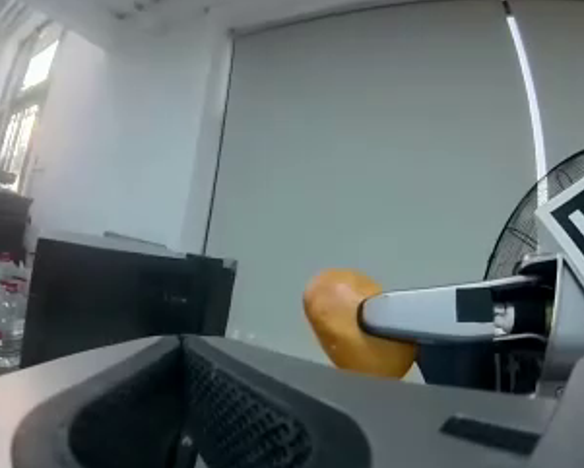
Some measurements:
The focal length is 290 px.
depth of the fridge located at (127, 298)
I need it in cm. Answer in a sentence. The depth is 57.1cm.
What is the distance between the camera and the surface at (369, 387)? I need it in cm. Tell me briefly. 8.6cm, roughly.
delta depth the surface at (231, 39) vs the surface at (196, 301)? I need it in cm. Answer in a sentence. The surface at (231, 39) is 138.6cm farther back.
What is the distance between the camera and the surface at (255, 45)? I need it in cm. Tell me briefly. Estimated at 201.5cm.
Estimate the distance that separates the fridge located at (127, 298) and the surface at (150, 325). I need it in cm. Tell me briefly. Approximately 9.4cm.
Determine whether the surface at (379, 334) or the surface at (150, 325) is closer to the camera. Answer in a sentence. Pretty sure it's the surface at (379, 334).
From the surface at (231, 39), how far is the surface at (369, 387)? I need it in cm. Tell me briefly. Looks like 257.1cm.
Please report the distance between the lens and the surface at (305, 74). I need it in cm. Tell me briefly. Maybe 187.6cm.
